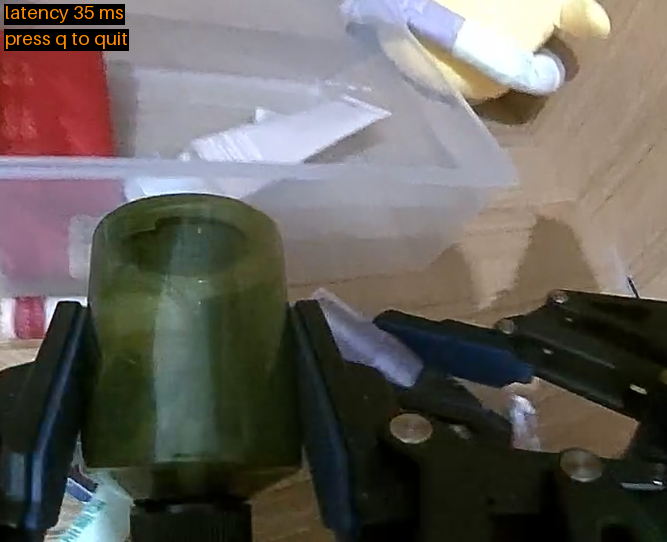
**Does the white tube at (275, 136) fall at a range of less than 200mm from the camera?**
No

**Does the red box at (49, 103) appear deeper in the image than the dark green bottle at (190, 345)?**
Yes

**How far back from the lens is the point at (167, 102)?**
292mm

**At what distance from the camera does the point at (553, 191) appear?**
424mm

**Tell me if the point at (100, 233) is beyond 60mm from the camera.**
Yes

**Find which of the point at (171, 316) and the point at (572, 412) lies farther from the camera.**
The point at (572, 412)

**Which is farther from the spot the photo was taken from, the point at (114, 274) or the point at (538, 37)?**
The point at (538, 37)

